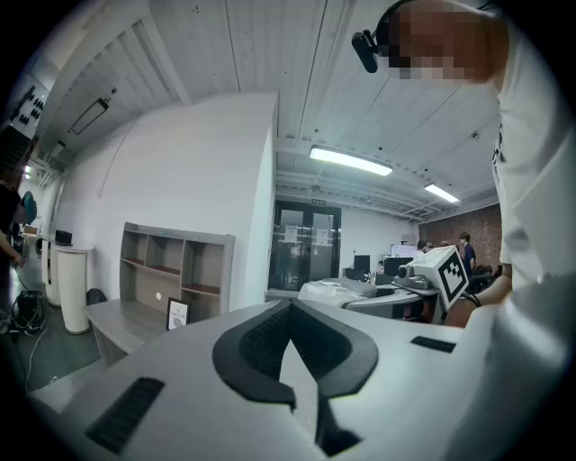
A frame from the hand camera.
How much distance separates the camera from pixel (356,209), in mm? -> 3842 millimetres
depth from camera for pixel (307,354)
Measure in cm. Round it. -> 7 centimetres
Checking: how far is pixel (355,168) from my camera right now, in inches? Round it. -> 92 inches
